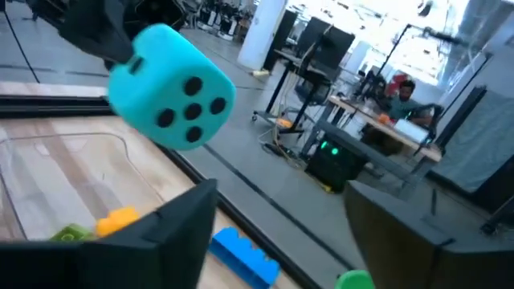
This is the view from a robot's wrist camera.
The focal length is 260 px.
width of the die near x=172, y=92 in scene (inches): 3.8
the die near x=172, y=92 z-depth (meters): 0.204
